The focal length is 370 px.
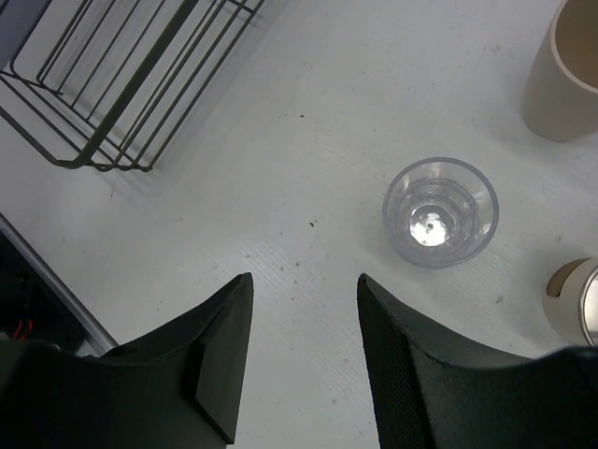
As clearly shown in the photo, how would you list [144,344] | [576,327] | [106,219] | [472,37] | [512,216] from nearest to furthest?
[144,344]
[576,327]
[512,216]
[472,37]
[106,219]

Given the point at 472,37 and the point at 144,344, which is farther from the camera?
the point at 472,37

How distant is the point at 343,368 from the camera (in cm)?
31.7

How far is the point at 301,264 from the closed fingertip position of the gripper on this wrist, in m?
0.189

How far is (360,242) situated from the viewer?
1.065ft

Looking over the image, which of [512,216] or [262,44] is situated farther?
[262,44]

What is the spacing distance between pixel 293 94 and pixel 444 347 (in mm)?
327

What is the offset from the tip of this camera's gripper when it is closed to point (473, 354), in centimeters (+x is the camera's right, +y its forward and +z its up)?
(3.2, -8.2, -0.5)

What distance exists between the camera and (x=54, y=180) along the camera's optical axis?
437mm

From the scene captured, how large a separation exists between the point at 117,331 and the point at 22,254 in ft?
0.523

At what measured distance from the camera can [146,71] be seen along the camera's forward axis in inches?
11.07

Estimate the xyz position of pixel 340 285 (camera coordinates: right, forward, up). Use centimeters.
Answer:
(3.0, 32.6, -4.9)

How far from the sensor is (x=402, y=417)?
78 millimetres

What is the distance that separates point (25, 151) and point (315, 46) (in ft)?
1.255

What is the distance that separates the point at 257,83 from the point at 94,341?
0.324 metres

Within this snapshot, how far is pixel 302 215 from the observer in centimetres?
34.3

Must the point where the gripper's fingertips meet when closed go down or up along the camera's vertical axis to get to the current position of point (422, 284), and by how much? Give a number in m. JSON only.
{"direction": "down", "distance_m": 0.027}

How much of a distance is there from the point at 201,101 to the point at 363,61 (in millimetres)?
172

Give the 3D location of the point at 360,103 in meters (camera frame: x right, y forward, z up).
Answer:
(0.050, 0.339, 0.117)

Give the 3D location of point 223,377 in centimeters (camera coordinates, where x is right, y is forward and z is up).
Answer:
(-2.2, 9.7, -3.9)

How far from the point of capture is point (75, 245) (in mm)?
417

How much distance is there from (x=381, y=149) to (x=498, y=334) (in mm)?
180

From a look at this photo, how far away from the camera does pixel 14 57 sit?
1.483ft

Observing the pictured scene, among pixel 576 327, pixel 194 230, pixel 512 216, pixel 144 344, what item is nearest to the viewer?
pixel 144 344

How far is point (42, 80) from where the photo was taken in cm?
45.3

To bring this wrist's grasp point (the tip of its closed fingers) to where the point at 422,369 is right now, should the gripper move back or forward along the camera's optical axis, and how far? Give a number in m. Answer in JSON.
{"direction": "back", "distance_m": 0.085}

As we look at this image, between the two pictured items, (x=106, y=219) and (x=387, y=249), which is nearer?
(x=387, y=249)
